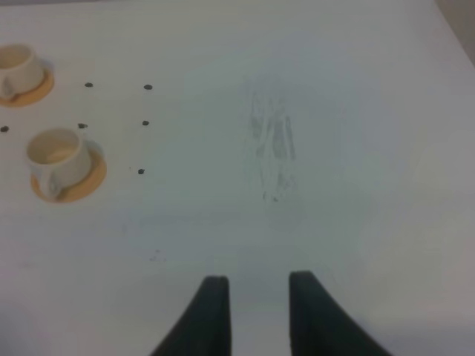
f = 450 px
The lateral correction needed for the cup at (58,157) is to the left.
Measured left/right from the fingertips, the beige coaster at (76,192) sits 16.0 cm left.
